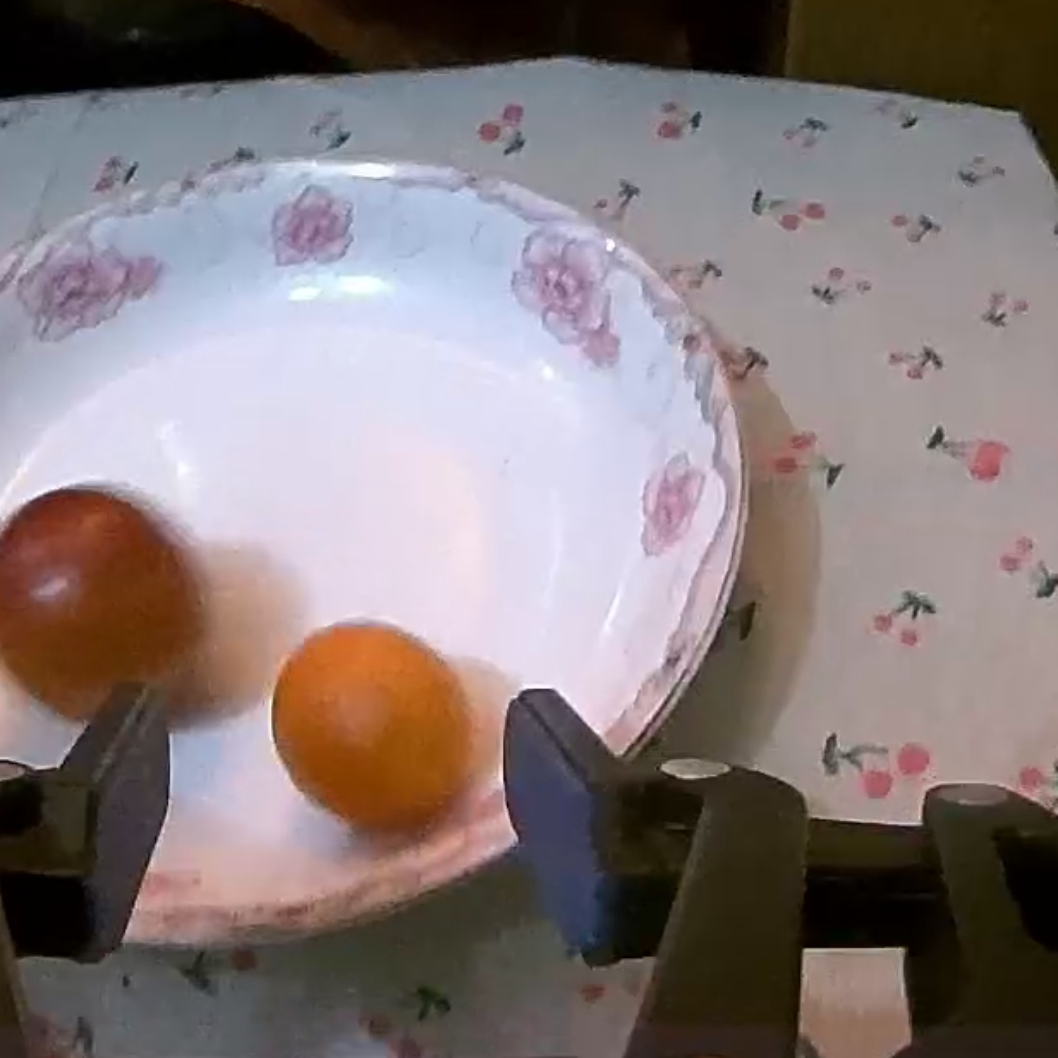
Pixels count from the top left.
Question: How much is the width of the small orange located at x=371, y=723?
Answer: From the image, the width of the small orange located at x=371, y=723 is estimated at 3.1 cm.

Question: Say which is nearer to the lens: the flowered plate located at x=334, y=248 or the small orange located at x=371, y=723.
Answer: Looking at the flowered plate located at x=334, y=248 and the small orange located at x=371, y=723, the camera sits closer to the small orange.

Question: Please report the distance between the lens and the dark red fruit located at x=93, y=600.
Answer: Looking through the camera, the dark red fruit located at x=93, y=600 is about 21.5 cm away.

